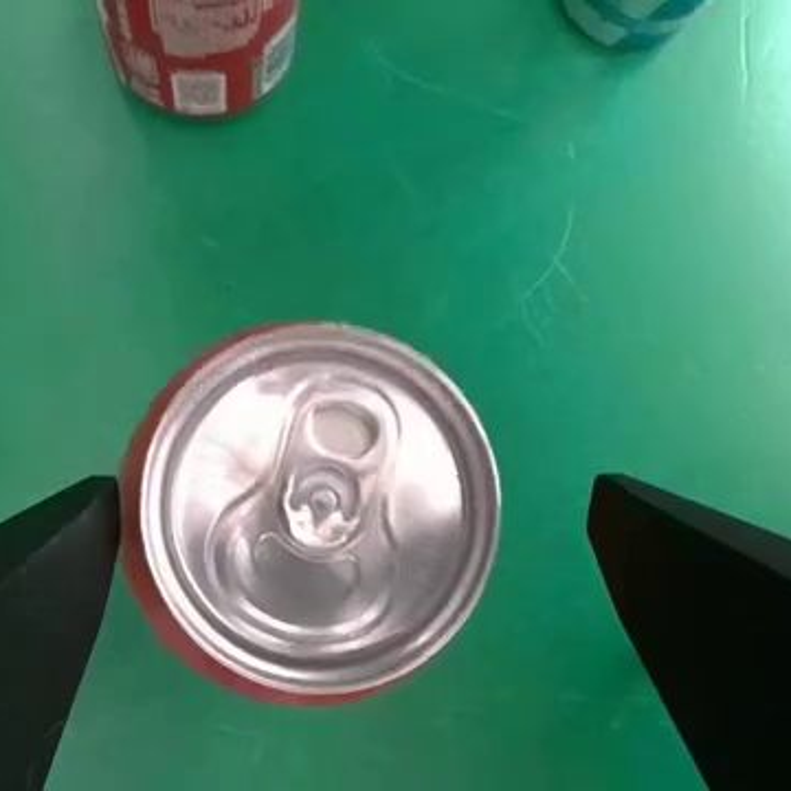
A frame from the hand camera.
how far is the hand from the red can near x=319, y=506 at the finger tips 0.4 in
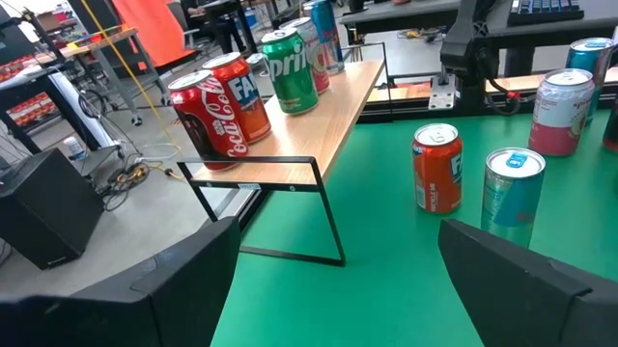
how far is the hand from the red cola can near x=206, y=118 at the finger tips 12.2 in
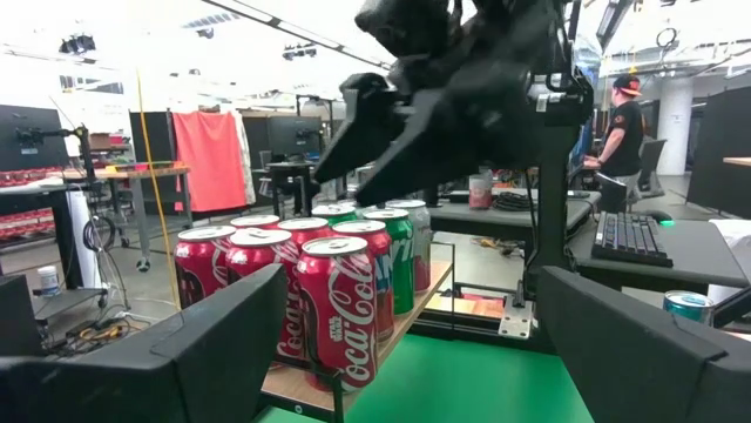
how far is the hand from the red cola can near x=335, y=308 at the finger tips 8.1 in
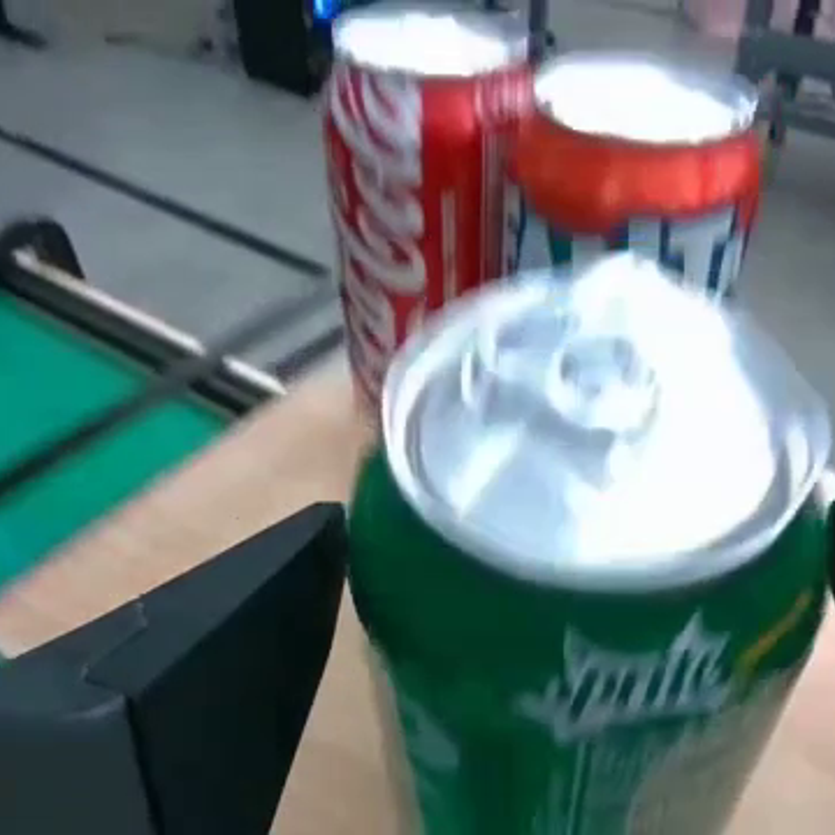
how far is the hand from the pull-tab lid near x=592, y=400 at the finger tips 1.3 in
